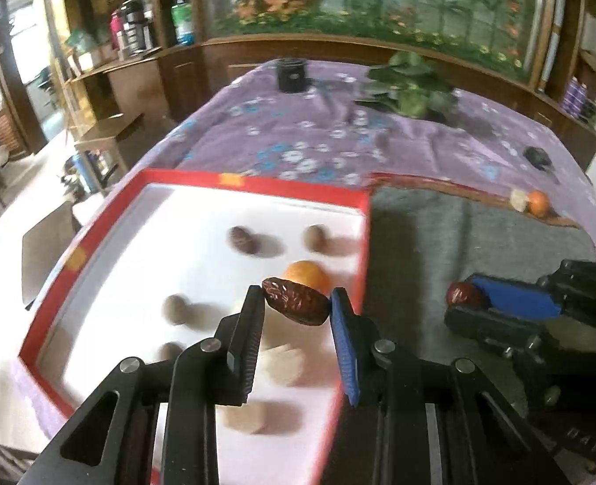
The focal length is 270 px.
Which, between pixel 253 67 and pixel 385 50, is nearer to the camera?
pixel 385 50

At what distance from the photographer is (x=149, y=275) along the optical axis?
0.701 ft

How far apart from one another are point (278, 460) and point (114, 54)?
2.114 meters

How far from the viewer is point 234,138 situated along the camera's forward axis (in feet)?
1.182

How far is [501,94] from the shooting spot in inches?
37.86

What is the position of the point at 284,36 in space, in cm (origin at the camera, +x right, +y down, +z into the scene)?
(-6.3, -97.4, 101.5)

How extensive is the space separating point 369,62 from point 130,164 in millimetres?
1247

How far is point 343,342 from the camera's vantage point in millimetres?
88

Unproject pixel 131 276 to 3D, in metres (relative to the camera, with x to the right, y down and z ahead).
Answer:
(-0.152, 0.032, 0.213)

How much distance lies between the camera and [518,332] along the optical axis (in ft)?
0.270

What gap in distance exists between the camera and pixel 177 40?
3.545ft

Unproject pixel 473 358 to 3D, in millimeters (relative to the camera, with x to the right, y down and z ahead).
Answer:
(136, 91, 165)

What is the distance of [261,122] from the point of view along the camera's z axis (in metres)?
0.390

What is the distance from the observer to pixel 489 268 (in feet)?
0.715

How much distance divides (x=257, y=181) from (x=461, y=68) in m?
1.336

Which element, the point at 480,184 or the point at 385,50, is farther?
the point at 385,50

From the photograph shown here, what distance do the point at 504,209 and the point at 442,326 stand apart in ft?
0.632

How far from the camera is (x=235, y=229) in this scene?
225mm

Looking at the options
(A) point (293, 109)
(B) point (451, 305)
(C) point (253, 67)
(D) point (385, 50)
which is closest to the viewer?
(B) point (451, 305)

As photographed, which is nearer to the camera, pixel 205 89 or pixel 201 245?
pixel 201 245

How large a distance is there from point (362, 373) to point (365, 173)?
272 mm

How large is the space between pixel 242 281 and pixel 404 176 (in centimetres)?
21.5

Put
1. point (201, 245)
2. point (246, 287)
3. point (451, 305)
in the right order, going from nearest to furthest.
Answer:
point (451, 305), point (246, 287), point (201, 245)
